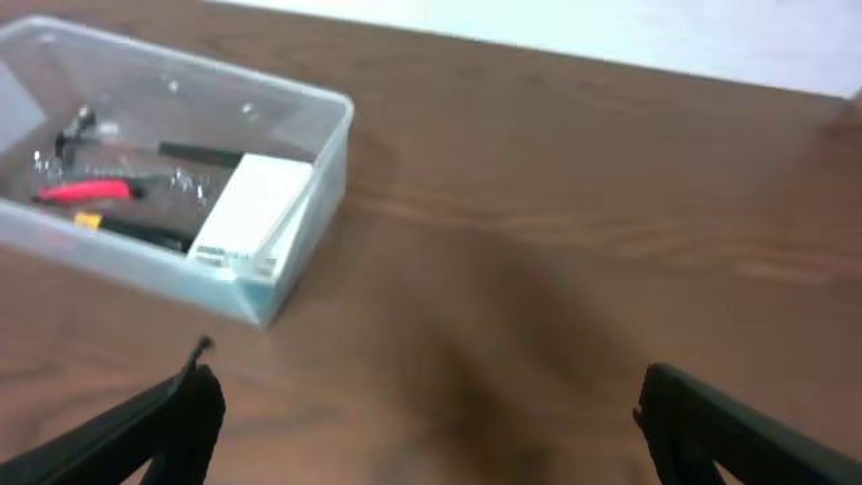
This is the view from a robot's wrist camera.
Lining up the fingers on the container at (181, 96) means moving them 23 cm to the left and 3 cm up.
Along the gripper's pointing direction, the container lies ahead of the fingertips by 35 cm.
